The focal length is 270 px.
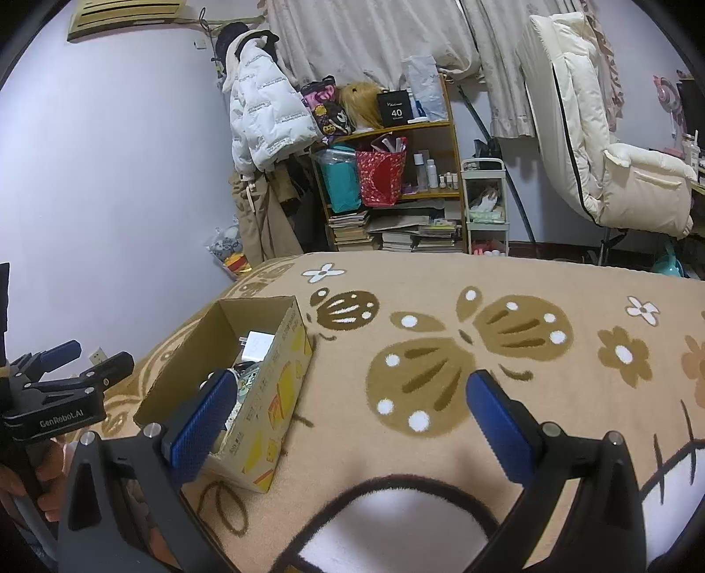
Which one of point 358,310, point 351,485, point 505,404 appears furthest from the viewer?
point 358,310

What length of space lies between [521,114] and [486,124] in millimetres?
252

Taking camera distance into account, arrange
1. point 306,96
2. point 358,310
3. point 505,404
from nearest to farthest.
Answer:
1. point 505,404
2. point 358,310
3. point 306,96

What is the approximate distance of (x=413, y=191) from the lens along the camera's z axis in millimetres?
1165

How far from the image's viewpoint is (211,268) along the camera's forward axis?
54.08 inches

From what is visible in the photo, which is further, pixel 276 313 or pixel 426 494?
pixel 276 313

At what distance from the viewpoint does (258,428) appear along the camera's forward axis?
0.241 metres

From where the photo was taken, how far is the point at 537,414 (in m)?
0.235

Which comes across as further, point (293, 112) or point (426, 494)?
point (293, 112)

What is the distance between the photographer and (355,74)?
1.035 metres

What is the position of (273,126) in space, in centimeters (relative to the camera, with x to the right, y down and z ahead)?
(-29.6, -63.5, 86.9)

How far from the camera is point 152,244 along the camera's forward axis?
106.3cm

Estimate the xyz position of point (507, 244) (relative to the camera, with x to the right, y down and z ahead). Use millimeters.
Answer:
(774, -239, 1176)

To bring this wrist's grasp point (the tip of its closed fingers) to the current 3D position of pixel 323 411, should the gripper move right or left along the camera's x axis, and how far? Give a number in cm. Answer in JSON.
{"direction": "left", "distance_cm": 3.7}

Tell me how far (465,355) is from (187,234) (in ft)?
4.604

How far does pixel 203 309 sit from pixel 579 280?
2.934ft

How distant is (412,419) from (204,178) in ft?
5.026

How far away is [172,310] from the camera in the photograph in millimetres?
1192

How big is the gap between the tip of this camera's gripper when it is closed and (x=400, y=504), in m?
0.190

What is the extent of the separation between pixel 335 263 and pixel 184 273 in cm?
100.6

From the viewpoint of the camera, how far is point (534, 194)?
1.101 meters

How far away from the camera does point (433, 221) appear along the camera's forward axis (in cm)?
122.2

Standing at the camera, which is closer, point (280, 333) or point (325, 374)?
point (280, 333)

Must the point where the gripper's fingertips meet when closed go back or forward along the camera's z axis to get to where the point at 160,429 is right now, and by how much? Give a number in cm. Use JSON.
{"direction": "back", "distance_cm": 6.6}

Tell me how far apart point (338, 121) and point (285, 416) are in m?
1.244

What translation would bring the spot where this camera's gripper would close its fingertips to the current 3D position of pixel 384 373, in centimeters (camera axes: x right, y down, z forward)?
(4.4, 7.3, 22.6)

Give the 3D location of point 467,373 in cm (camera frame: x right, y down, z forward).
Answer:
(15.1, 10.4, 32.1)
